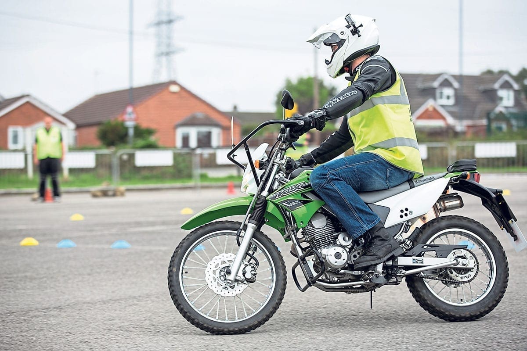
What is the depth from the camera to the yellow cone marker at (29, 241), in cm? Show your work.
Edge pixels: (19, 243), (38, 242)
Physical span parallel to the image plane ≈ 26.2 cm
Span in the image = √((38 - 19)² + (243 - 242)²) = 19 px
Focal length ≈ 730 px
Distance = focal length · physical span / span in the image = 730 · 26.2 / 19 = 1006.6 cm
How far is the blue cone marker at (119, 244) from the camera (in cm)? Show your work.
Edge pixels: (110, 245), (131, 245)
Physical span parallel to the image plane ≈ 26.4 cm
Span in the image = 131 - 110 = 21 px
Distance = focal length · physical span / span in the image = 730 · 26.4 / 21 = 917.7 cm
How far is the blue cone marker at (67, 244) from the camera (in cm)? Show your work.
Edge pixels: (56, 245), (76, 244)
Physical span parallel to the image plane ≈ 25.8 cm
Span in the image = √((76 - 56)² + (245 - 244)²) = 20 px
Distance = focal length · physical span / span in the image = 730 · 25.8 / 20 = 941.7 cm
